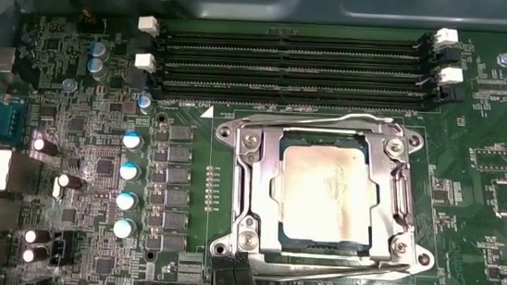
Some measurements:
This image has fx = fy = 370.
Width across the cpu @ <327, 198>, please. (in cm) ~4.9 cm
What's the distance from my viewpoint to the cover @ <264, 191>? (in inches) ~6.7 in
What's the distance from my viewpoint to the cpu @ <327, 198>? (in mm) ~167 mm
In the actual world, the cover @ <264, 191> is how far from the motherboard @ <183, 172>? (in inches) ~1.5 in
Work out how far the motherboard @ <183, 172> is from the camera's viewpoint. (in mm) ~173 mm
